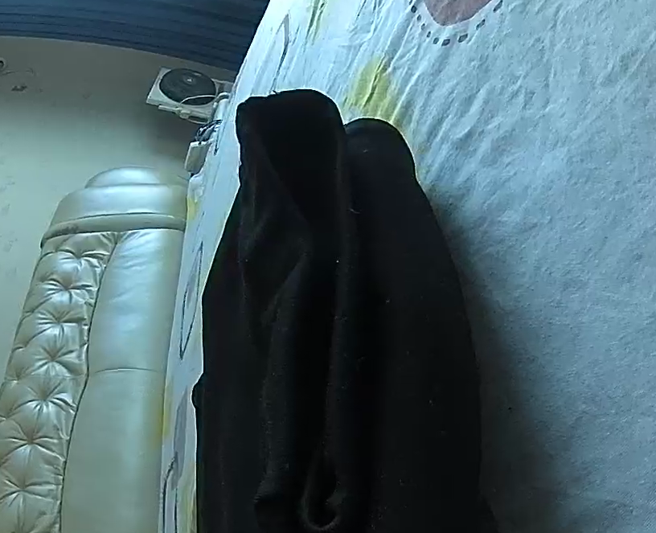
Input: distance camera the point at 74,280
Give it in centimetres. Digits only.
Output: 152.7
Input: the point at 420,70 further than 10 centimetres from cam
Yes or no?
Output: yes
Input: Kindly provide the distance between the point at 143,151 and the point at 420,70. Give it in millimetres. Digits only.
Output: 2587
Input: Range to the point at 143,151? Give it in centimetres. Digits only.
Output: 251.3
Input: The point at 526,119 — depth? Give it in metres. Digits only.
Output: 0.134
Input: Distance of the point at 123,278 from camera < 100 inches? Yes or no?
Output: yes
